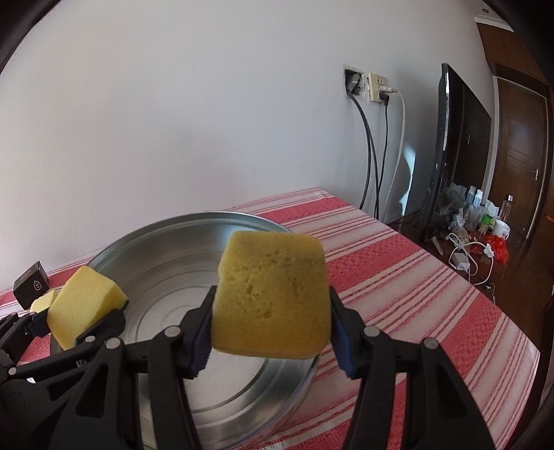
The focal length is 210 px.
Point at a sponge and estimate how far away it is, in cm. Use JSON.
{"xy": [272, 305], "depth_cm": 9.1}
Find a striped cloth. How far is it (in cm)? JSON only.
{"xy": [401, 289], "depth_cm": 20.7}
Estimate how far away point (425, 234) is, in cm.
51.2
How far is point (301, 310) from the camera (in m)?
0.09
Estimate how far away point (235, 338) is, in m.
0.08
